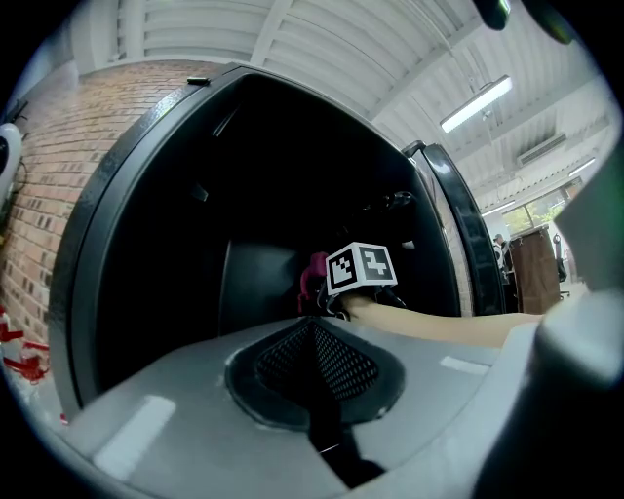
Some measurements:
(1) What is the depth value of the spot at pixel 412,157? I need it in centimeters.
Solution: approx. 24.9 centimeters
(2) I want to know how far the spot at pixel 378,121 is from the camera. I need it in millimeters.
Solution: approx. 1501 millimeters
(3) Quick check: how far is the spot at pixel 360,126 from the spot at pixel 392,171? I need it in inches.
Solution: approx. 4.1 inches
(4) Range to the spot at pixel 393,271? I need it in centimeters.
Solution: approx. 20.1 centimeters
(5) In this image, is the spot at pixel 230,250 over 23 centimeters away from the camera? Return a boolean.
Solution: true
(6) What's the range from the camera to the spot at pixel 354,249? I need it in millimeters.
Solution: approx. 201 millimeters
